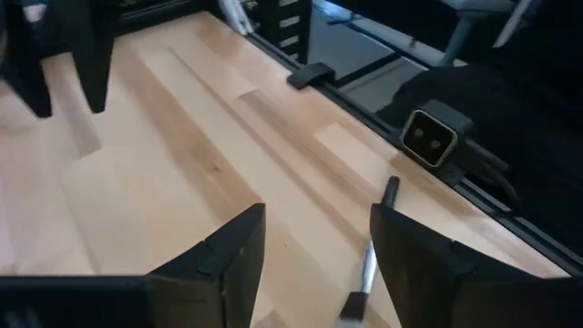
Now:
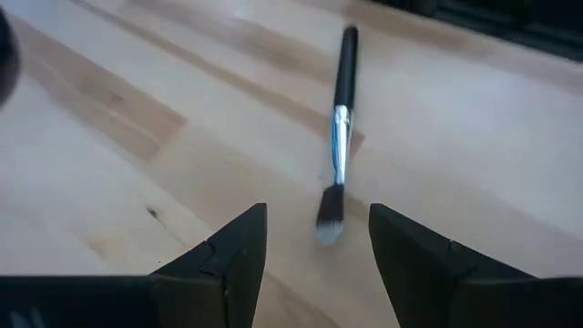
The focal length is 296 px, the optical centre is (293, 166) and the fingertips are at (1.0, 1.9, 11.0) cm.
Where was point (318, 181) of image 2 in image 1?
[346, 281]
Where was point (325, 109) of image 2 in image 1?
[363, 231]
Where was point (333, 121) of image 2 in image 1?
[367, 246]
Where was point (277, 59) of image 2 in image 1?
[337, 180]
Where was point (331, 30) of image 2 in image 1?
[379, 171]
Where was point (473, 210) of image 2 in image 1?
out of view
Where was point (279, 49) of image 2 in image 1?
[340, 173]
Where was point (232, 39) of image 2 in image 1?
[308, 154]
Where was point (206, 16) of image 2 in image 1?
[293, 129]
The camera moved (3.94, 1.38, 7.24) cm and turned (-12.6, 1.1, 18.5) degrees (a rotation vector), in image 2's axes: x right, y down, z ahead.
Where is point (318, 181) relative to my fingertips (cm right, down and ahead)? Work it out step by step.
In image 1: (346, 281)
Lens distortion: small
With the camera's turn undone = (346, 281) rotated by (12.6, -1.1, -18.5) degrees = (359, 192)
Disparity in x = 359 - 318 = 41 px
Pixels from centre = 359 - 293 = 66 px
Depth = (focal length * move right - pixels from centre * move ahead) / disparity = (296 * 3.94 - 66 * 7.24) / 41 = (1166.24 - 477.84) / 41 = 688.4 / 41 = 16.8 cm
Right of the camera = (x - centre x) * depth / focal length = (318 - 293) * 16.8 / 296 = 1.4 cm
Down from the camera = (y - centre y) * depth / focal length = (181 - 166) * 16.8 / 296 = 0.9 cm
From the fingertips = (right, down, depth) - fingertips = (1.4, 0.9, 16.8) - (1.0, 1.9, 11.0) = (0.4, -1.0, 5.8) cm
Between the fingers? no
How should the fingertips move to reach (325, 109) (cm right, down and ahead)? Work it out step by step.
In image 1: (363, 231)
Lens distortion: small
With the camera's turn undone = (363, 231) rotated by (12.6, -1.1, -18.5) degrees = (362, 142)
Disparity in x = 362 - 325 = 37 px
Pixels from centre = 362 - 293 = 69 px
Depth = (focal length * move right - pixels from centre * move ahead) / disparity = (296 * 3.94 - 69 * 7.24) / 37 = (1166.24 - 499.56) / 37 = 666.68 / 37 = 18.0 cm
Right of the camera = (x - centre x) * depth / focal length = (325 - 293) * 18.0 / 296 = 1.9 cm
Down from the camera = (y - centre y) * depth / focal length = (109 - 166) * 18.0 / 296 = -3.5 cm
From the fingertips = (right, down, depth) - fingertips = (1.9, -3.5, 18.0) - (1.0, 1.9, 11.0) = (0.9, -5.4, 7.0) cm
Between the fingers? no
